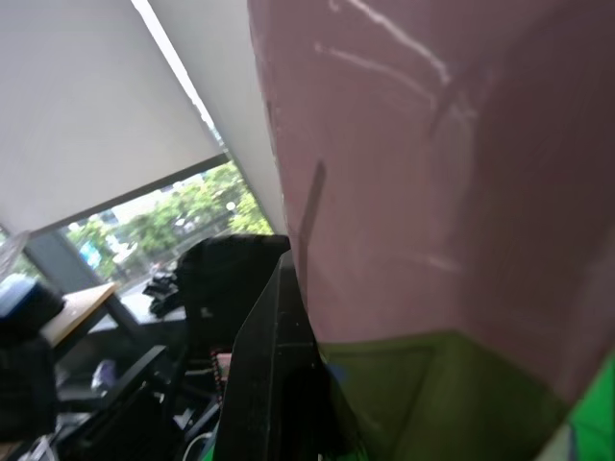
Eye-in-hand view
What's the 3D distance the surface at 420,422 to the surface at 389,319? Reply in plain English. The vector from the surface at 420,422 to the surface at 389,319 has a length of 0.7 inches.
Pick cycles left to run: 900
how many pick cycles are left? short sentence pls There are 900 pick cycles left.
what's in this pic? A shiny pink and olive-green object fills the right side up close, with a dark gripper part, a black chair, a desk and a window with blinds and trees behind it.
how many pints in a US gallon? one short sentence There are 8 pints in a US gallon.
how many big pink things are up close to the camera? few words Just one
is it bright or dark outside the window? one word Bright
